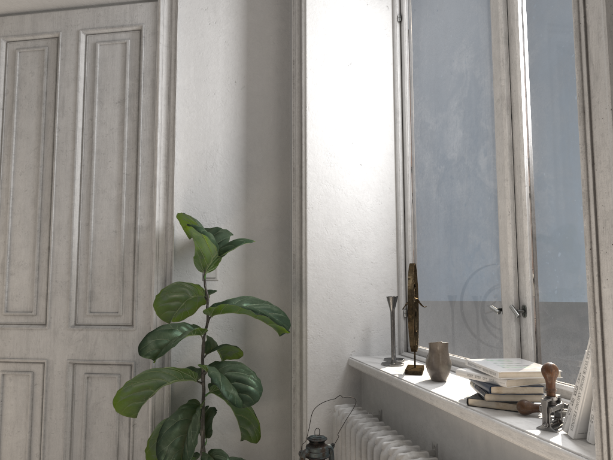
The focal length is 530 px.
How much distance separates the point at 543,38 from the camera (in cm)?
166

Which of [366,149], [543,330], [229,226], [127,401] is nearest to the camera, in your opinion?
[543,330]

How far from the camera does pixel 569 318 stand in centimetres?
152

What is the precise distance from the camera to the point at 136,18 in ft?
9.38

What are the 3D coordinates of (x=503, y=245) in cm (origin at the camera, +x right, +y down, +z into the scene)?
(66, 4, 176)

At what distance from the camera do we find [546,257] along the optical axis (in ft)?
5.34

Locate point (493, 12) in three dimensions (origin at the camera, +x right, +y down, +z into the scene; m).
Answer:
(0.65, -0.77, 1.85)

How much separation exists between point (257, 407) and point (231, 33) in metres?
2.01

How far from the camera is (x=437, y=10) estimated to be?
235cm

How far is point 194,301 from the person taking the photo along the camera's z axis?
2.62m

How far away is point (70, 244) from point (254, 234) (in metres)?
0.96

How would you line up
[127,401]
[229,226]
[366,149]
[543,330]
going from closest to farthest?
[543,330]
[127,401]
[366,149]
[229,226]

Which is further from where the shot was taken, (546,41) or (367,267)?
(367,267)

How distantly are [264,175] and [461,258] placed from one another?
1.21 meters

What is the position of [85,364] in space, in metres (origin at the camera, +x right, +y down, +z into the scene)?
(-1.14, 0.67, 2.74)

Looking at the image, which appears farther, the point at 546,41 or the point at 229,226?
the point at 229,226

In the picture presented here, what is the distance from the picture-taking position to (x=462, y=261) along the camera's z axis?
6.92ft

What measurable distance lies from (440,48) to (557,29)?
0.77m

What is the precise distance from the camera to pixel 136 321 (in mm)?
2698

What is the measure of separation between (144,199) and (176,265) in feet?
1.26

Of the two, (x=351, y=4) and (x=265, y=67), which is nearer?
(x=351, y=4)

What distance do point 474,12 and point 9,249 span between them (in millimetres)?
2586

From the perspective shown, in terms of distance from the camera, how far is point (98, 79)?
2887 millimetres
